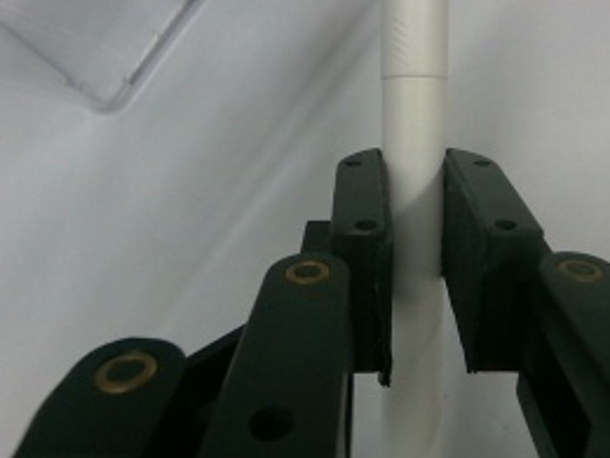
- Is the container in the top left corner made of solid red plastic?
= No, the container in the top left corner is clear.
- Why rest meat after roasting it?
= Resting lets the juices settle, so less runs out when you carve it.
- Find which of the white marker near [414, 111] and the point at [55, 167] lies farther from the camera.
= point at [55, 167]
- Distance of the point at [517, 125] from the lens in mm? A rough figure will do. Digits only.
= 132
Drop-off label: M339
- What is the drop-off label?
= It's M339.
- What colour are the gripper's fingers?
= Black
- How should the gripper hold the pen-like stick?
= Close the jaws gently on both sides of its barrel so it doesn't slip or get crushed.
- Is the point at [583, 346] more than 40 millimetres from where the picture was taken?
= Yes
